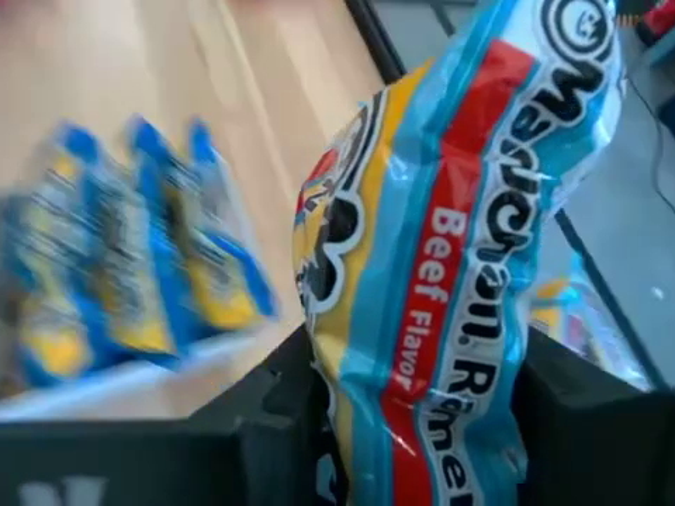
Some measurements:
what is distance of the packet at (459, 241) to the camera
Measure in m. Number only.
0.062

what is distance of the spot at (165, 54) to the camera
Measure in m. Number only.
0.432

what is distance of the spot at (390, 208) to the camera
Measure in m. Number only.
0.063

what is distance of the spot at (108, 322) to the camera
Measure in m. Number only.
0.218

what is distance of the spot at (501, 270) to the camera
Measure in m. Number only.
0.062

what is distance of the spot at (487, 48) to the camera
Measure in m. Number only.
0.061

